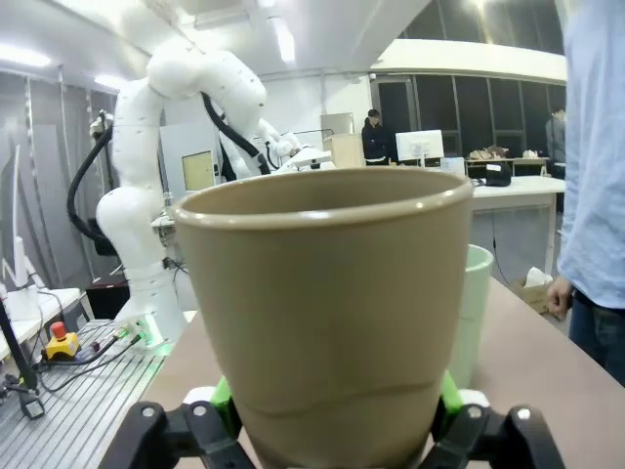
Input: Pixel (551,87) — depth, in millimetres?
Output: 5391
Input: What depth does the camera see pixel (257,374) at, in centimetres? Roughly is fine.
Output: 7
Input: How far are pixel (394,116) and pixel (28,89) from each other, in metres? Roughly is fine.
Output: 5.45
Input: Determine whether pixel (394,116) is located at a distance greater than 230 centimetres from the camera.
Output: yes
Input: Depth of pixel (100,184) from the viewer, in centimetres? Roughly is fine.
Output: 437
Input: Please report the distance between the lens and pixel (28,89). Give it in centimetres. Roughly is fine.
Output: 249
